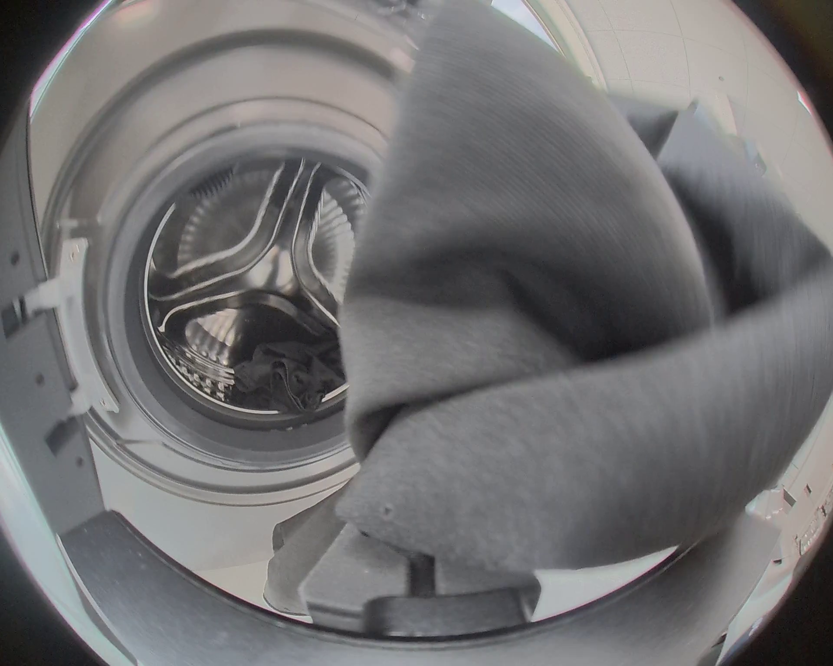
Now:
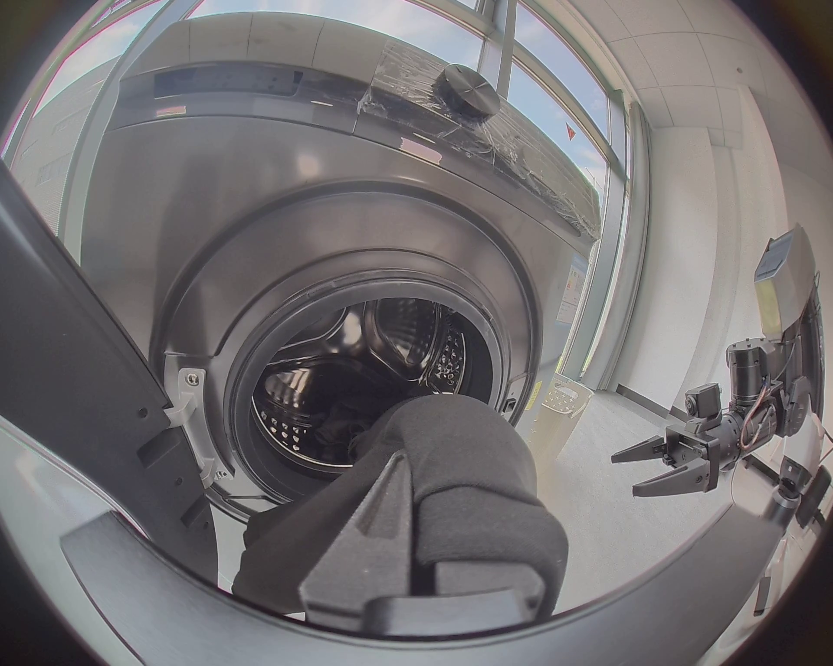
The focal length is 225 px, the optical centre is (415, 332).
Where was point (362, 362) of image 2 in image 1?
[295, 305]
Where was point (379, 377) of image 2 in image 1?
[313, 323]
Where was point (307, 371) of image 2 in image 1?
[232, 314]
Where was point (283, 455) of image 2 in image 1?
[186, 393]
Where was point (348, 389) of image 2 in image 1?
[278, 335]
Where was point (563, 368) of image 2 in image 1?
hidden
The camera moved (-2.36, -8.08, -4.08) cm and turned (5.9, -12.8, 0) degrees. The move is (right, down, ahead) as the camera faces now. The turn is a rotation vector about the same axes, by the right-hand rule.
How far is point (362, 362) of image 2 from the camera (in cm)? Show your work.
Same point in image 1: (295, 305)
Lens distortion: too large to triangulate
Estimated depth ≈ 51.2 cm
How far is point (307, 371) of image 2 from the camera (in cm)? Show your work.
Same point in image 1: (232, 314)
Lens distortion: too large to triangulate
Estimated depth ≈ 46.8 cm
